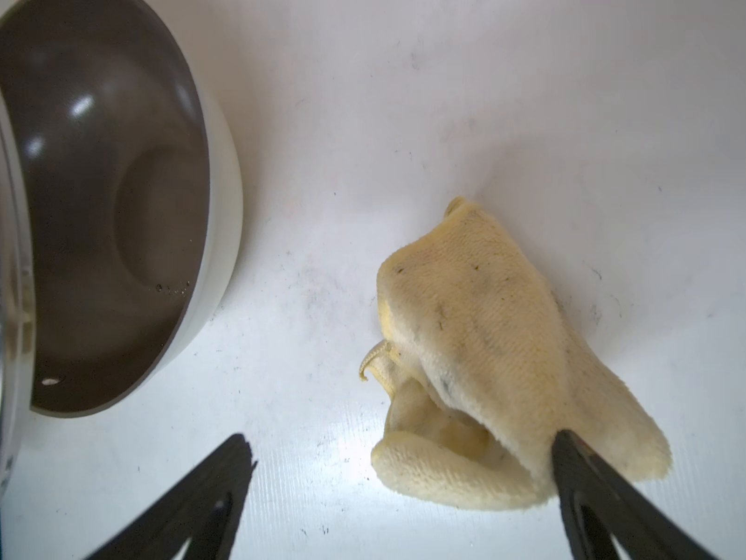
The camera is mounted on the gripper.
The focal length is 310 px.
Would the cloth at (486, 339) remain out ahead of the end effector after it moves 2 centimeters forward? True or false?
true
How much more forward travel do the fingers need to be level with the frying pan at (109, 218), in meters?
Around 0.243 meters to go.
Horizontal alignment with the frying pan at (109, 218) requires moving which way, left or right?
Left, as far as I can tell.
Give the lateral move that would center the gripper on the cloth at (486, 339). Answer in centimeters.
Around 3.7 centimeters to the right.
